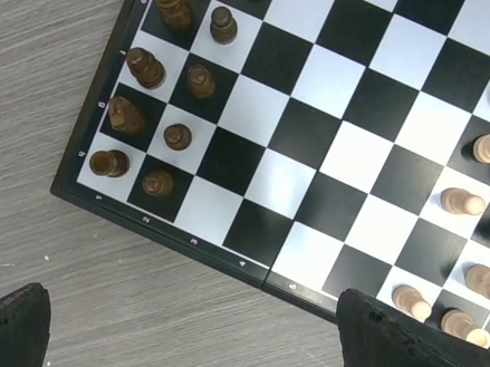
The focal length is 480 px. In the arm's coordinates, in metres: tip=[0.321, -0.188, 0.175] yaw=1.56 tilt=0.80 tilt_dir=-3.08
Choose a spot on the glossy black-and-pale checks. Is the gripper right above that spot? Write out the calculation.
Glossy black-and-pale checks: pixel (330, 136)
Going straight down, the gripper lands at: (213, 253)
Offset right in the picture ~ 0.067 m
Offset up in the picture ~ 0.068 m
Picture right, in the arm's axes = (cos(yaw), sin(yaw)) = (cos(1.56), sin(1.56)) = (0.011, 1.000)
Picture up, in the arm's axes = (-sin(yaw), cos(yaw)) = (-1.000, 0.011)
Move = offset right * picture right + offset up * picture up = 0.067 * (0.011, 1.000) + 0.068 * (-1.000, 0.011) = (-0.067, 0.068) m
New position = tip + move = (0.321, -0.188) + (-0.067, 0.068) = (0.254, -0.120) m
Distance to move = sqrt((-0.067)**2 + 0.068**2) = 0.095 m
Lined up (within 0.02 m)? 0.095 >= 0.02, so no
